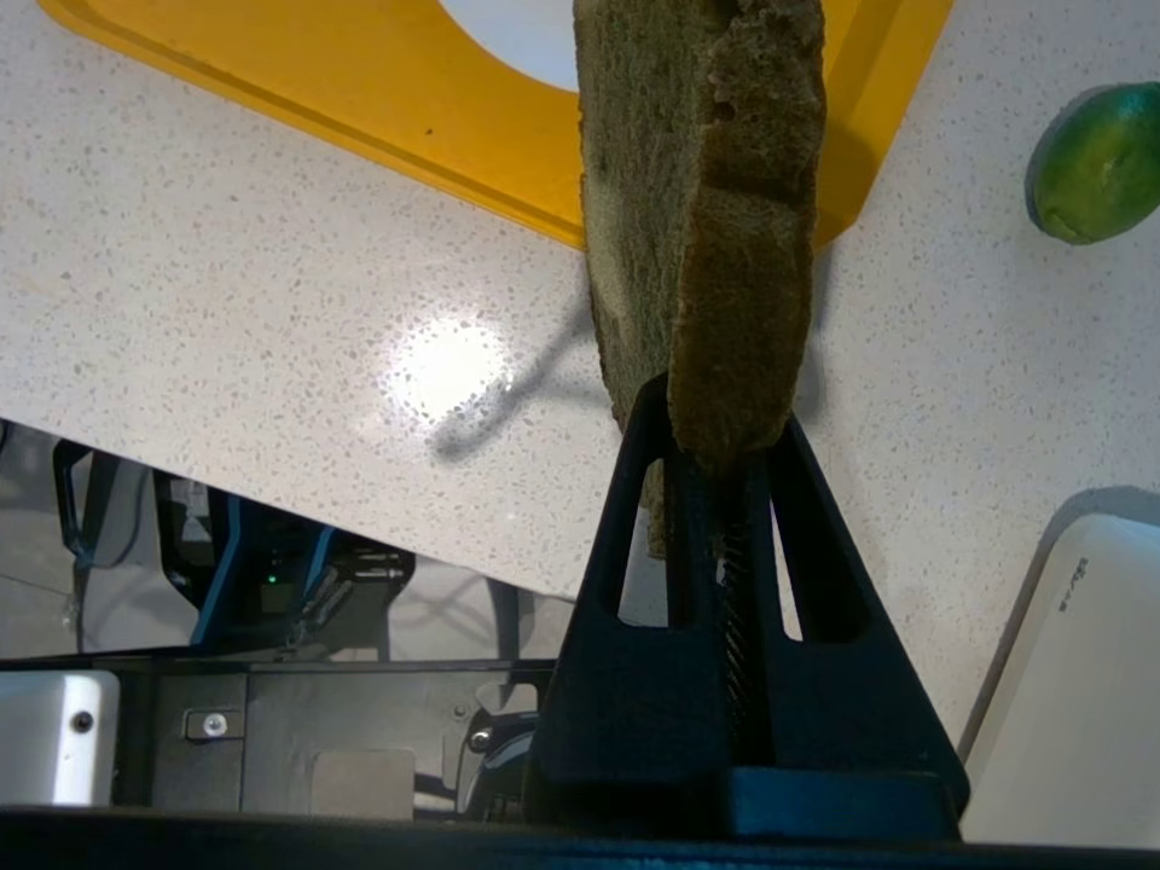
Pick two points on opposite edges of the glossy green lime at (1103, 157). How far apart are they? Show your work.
Physical span: about 7.1 cm
Edge pixels: (1059, 113), (1155, 210)
Span in pixels = sqrt((1155 - 1059)^2 + (210 - 113)^2) = 136 px
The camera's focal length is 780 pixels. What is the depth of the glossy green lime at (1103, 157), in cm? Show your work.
Depth = focal length * physical span / span in pixels = 780 * 7.1 / 136 = 40.7 cm
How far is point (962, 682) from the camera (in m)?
0.51
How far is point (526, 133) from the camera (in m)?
0.40
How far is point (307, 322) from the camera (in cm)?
41.0
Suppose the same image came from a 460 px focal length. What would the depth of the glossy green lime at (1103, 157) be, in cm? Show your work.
Depth = focal length * physical span / span in pixels = 460 * 7.1 / 136 = 24.0 cm
